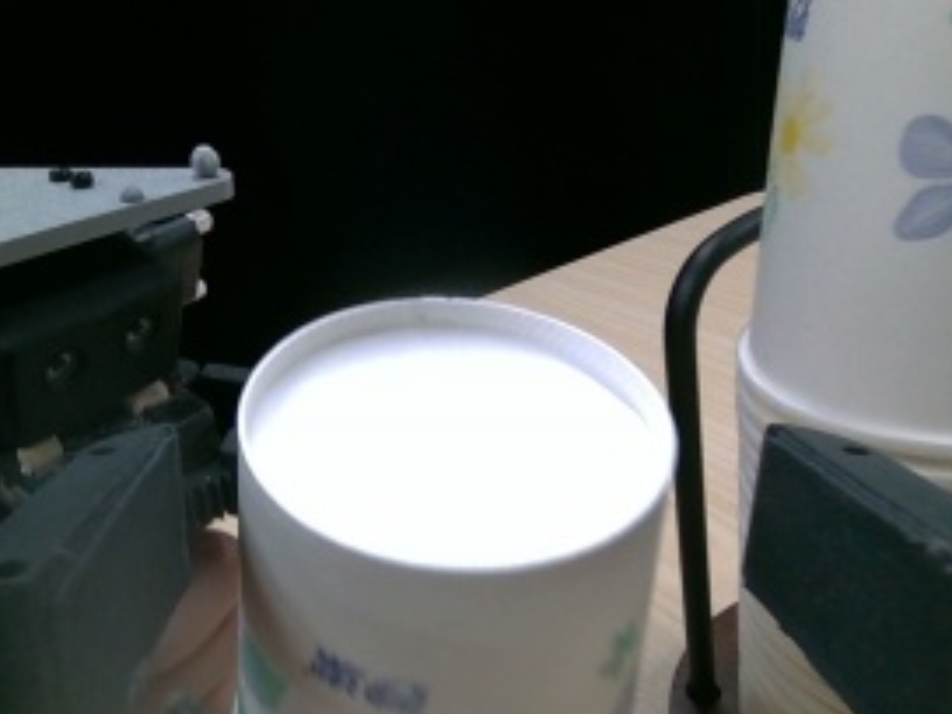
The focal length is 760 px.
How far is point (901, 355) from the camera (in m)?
0.110
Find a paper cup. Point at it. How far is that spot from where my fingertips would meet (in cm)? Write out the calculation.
Where the fingertips would meet: pixel (458, 463), depth ≈ 11.2 cm
Paper cup: pixel (456, 442), depth ≈ 9.3 cm
Ahead = object depth − fingertip depth = 9.3 − 11.2 = -1.9 cm
Right of the fingertips ≈ -0.2 cm
Down from the fingertips ≈ -0.4 cm
Distance = √(ahead² + right² + down²) = √((-1.9)² + (-0.2)² + (-0.4)²) = 2.0 cm
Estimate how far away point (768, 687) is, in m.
0.164
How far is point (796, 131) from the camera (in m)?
0.119
